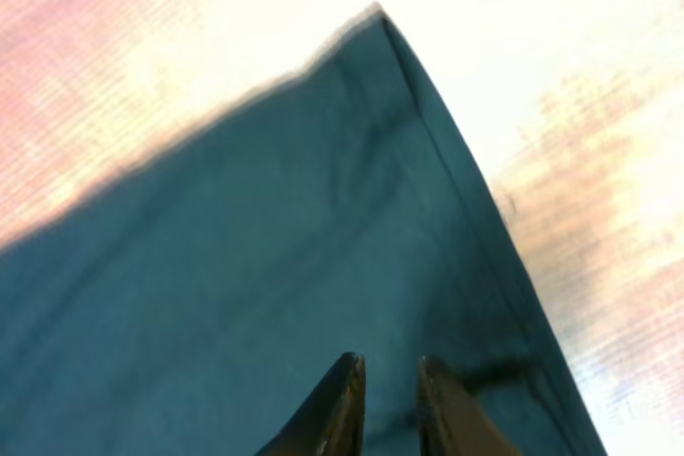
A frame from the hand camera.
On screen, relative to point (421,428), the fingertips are higher.
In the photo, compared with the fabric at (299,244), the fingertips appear lower.
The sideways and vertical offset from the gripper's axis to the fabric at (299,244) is 4.5 centimetres left and 2.5 centimetres down.
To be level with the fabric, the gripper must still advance 11.3 centimetres.
